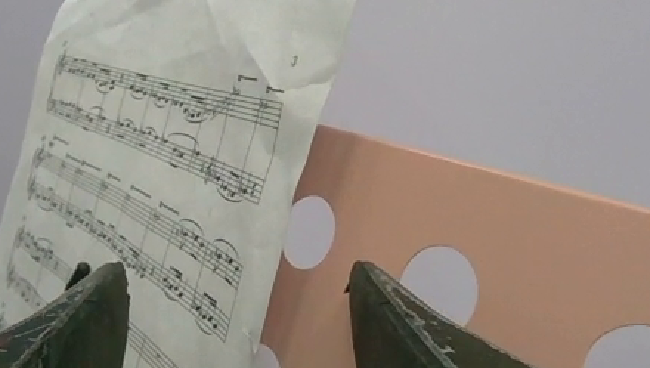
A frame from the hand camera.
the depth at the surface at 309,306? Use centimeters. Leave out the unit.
16.4
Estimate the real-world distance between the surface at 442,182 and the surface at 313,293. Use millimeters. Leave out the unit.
43
